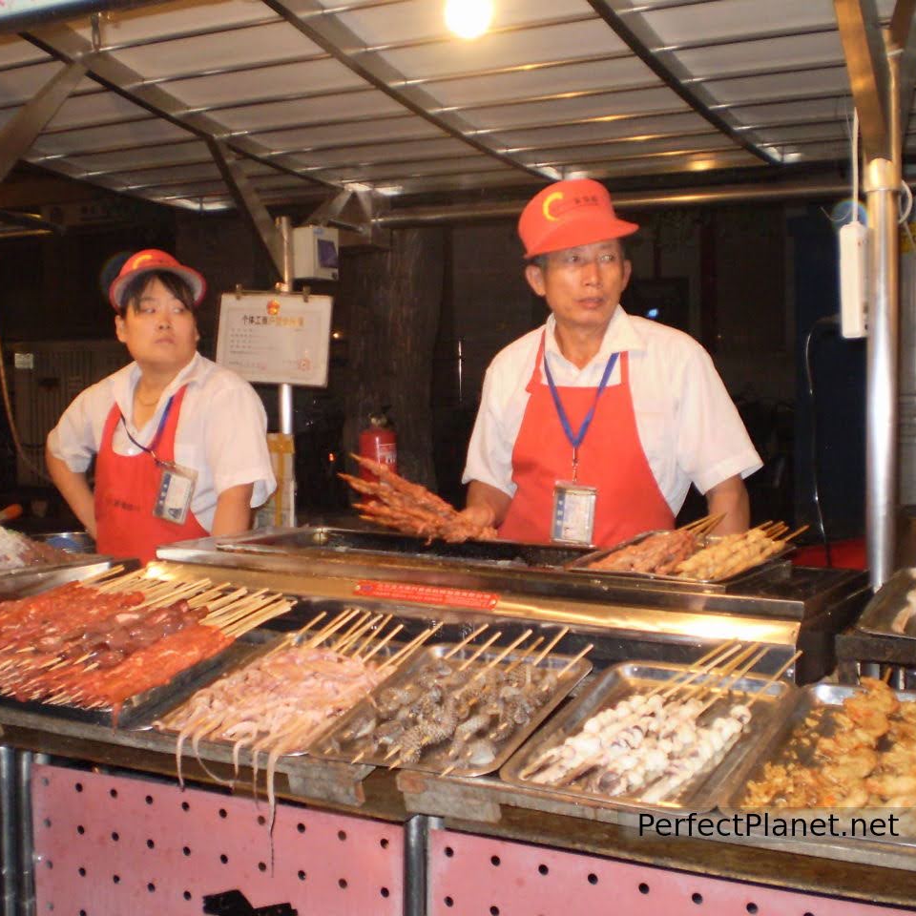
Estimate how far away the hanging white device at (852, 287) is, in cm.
303.7
